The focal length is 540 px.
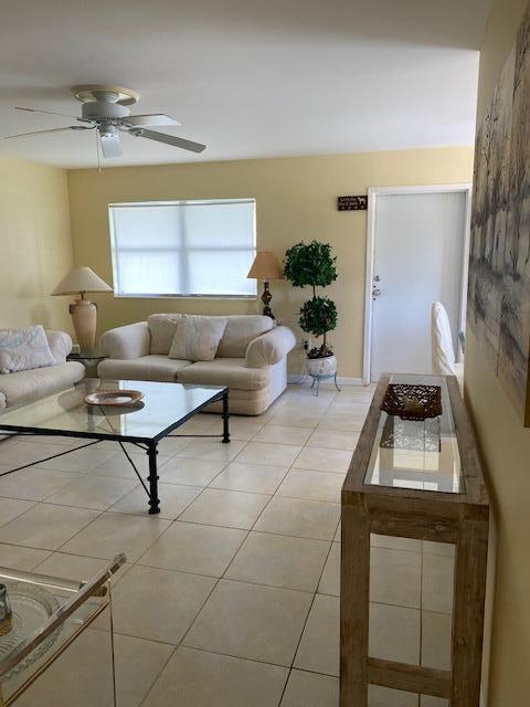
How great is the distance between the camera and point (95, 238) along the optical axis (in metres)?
6.24

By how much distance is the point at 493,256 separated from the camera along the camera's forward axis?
1562 mm

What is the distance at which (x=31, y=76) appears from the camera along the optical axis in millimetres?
2912

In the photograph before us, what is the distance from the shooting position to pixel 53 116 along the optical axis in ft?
12.1

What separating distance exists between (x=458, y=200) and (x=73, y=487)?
13.7 ft

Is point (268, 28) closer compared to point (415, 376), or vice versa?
point (268, 28)

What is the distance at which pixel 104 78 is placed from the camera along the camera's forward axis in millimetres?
2961

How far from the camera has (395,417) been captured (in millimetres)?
2205

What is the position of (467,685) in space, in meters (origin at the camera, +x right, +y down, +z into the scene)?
(0.56, 0.91, 1.49)

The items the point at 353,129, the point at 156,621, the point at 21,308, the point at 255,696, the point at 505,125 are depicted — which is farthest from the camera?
the point at 21,308

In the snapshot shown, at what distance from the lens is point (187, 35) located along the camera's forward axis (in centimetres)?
241

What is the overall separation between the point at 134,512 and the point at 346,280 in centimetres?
337

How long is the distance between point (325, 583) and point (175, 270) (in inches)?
172

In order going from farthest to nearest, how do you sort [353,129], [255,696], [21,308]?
[21,308] > [353,129] > [255,696]

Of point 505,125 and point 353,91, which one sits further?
point 353,91

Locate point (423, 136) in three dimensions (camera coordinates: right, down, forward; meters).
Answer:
(1.33, -1.82, 4.55)

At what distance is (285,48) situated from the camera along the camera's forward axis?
2.57 metres

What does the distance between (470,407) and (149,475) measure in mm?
1841

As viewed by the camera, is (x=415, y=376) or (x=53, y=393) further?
(x=53, y=393)

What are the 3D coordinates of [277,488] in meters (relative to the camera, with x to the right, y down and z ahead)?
(0.08, 0.82, 3.28)

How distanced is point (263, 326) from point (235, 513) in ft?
8.60

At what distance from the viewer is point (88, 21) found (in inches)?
88.5

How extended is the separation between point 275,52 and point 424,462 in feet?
6.75
